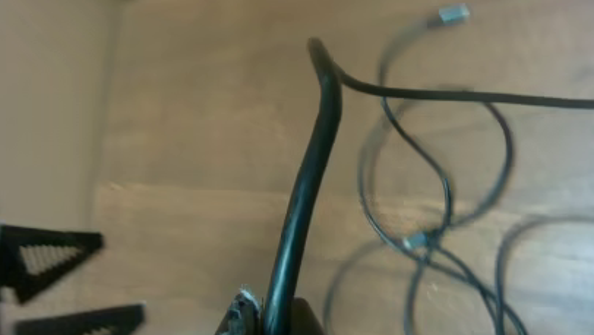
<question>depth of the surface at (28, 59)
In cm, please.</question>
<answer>83 cm.</answer>
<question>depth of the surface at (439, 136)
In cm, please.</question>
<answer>49 cm.</answer>
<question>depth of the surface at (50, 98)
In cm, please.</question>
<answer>87 cm.</answer>
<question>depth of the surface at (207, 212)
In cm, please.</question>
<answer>71 cm.</answer>
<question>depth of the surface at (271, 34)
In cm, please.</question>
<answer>67 cm.</answer>
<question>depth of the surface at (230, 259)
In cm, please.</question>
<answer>66 cm.</answer>
